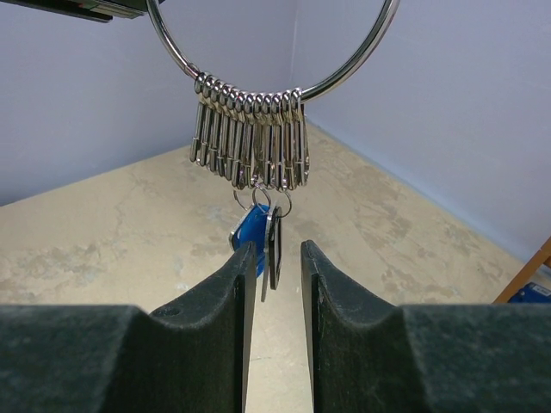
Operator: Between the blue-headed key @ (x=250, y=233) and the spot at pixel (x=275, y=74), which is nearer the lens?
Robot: blue-headed key @ (x=250, y=233)
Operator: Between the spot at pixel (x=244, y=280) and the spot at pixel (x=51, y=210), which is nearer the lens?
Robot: spot at pixel (x=244, y=280)
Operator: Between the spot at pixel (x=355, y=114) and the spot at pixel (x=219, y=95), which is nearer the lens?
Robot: spot at pixel (x=219, y=95)
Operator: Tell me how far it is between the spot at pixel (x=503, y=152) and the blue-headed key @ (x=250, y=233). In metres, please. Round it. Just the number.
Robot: 0.54
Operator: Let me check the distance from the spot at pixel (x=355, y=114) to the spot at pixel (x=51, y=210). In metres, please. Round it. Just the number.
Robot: 0.62
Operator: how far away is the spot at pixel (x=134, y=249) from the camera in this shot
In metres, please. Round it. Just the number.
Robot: 0.52
